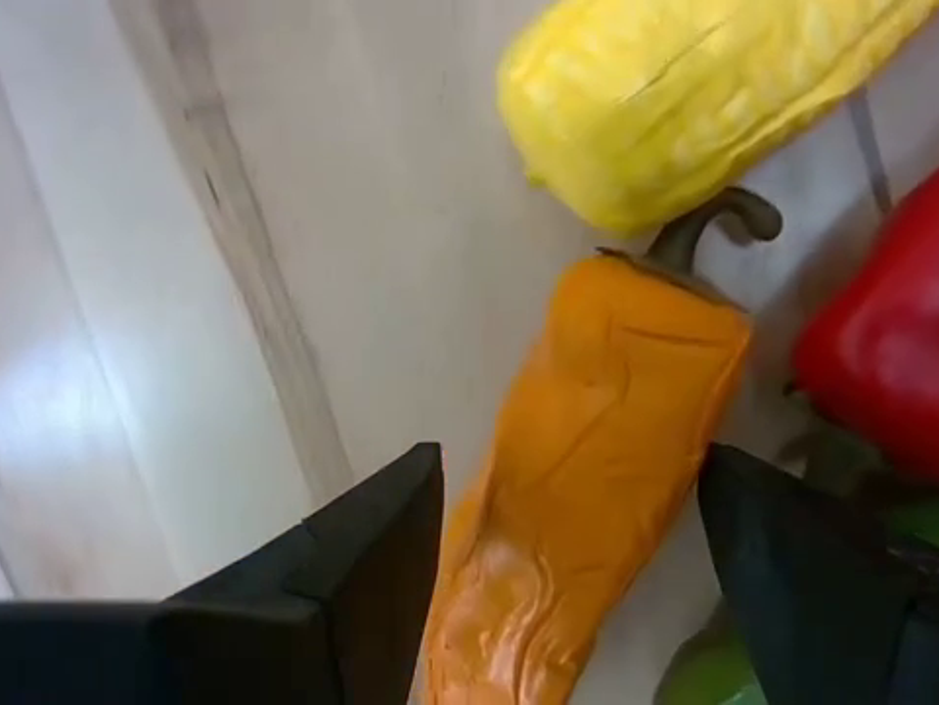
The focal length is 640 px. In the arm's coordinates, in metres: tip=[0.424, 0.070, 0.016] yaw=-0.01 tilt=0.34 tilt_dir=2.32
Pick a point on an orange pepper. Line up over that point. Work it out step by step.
Orange pepper: at (589, 470)
Spot straight below the gripper: (574, 468)
Gap right in the image ≈ 0.003 m
Gap up in the image ≈ 0.001 m
Image right, in the arm's axes = (cos(yaw), sin(yaw)) = (cos(-0.01), sin(-0.01)) = (1.000, -0.010)
Image up, in the arm's axes = (-sin(yaw), cos(yaw)) = (0.010, 1.000)
Move = gap right · image right + gap up · image up = 0.003 · (1.000, -0.010) + 0.001 · (0.010, 1.000) = (0.003, 0.001) m
New position = tip + move = (0.424, 0.070) + (0.003, 0.001) = (0.427, 0.071) m
Length of the move = √(0.003² + 0.001²) = 0.003 m
Lined up already (within 0.02 m)? 0.003 < 0.02, so yes
